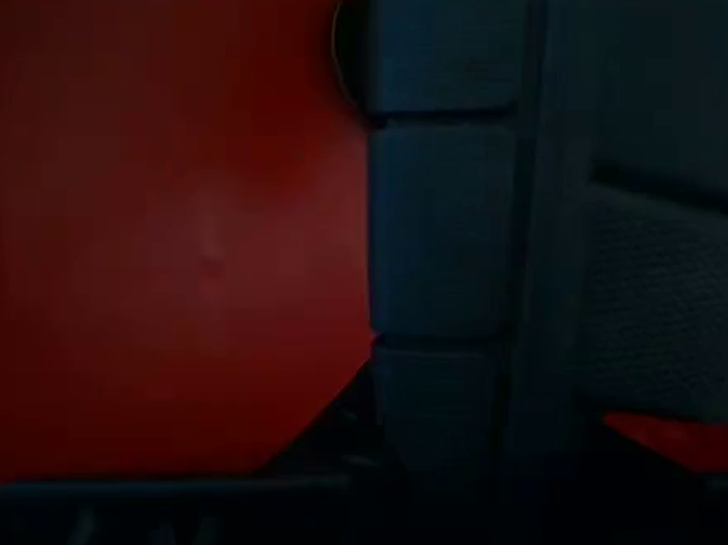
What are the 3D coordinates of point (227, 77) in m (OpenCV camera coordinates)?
(-0.067, -0.096, 0.265)

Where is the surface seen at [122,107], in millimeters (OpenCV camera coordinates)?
(-114, -78, 257)

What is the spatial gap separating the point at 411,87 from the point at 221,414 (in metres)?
0.285

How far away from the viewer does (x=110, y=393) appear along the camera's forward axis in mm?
294

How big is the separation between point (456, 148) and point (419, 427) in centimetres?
3.6

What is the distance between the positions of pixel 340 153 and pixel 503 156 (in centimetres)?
23.3

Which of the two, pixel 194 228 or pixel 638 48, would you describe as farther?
pixel 194 228

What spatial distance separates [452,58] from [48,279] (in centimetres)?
26.9

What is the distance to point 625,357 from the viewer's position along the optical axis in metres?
0.067

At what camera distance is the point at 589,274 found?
6.6 centimetres

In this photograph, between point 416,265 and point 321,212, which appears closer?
point 416,265

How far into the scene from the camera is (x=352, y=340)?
32.1 cm

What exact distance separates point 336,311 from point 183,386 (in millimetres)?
96

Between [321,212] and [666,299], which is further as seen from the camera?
[321,212]

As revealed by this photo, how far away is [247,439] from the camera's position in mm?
322

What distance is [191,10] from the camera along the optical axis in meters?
0.254

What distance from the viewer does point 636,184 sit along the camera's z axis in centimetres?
6.4

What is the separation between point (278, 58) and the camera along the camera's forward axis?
268 millimetres

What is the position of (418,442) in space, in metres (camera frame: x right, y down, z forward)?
(0.007, 0.022, 0.069)

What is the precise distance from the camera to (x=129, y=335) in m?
0.289

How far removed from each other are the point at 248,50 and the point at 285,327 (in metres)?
0.149
